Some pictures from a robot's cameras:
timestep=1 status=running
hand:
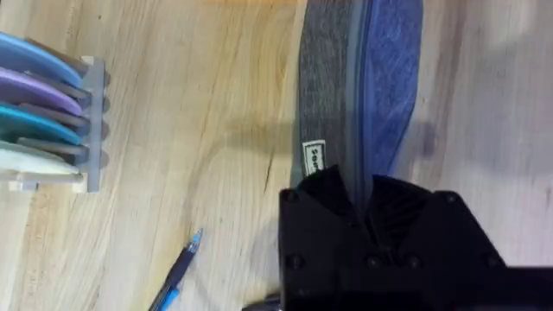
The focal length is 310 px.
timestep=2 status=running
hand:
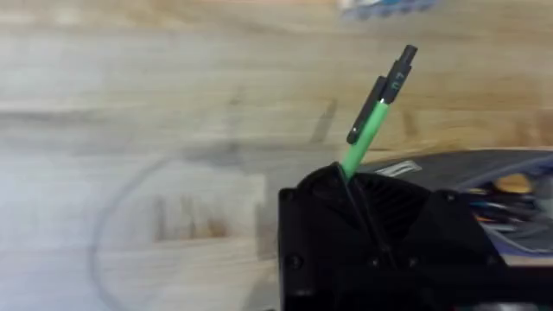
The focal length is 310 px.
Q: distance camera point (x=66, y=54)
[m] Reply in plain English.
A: Point (x=66, y=54) appears at a camera distance of 0.338 metres.
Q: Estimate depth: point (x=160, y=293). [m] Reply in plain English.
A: Seen from the camera, point (x=160, y=293) lies at a depth of 0.328 metres.
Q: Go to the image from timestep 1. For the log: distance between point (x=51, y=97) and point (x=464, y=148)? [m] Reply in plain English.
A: A straight line from point (x=51, y=97) to point (x=464, y=148) would be 0.319 metres long.
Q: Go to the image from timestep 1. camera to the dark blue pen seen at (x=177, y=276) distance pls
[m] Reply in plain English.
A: The image puts the dark blue pen seen at (x=177, y=276) at a depth of 0.269 metres.
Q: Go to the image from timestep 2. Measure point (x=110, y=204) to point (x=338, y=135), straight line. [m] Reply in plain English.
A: The 3D distance between point (x=110, y=204) and point (x=338, y=135) comes to 0.260 metres.
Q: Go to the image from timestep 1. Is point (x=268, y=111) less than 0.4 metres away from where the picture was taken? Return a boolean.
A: True
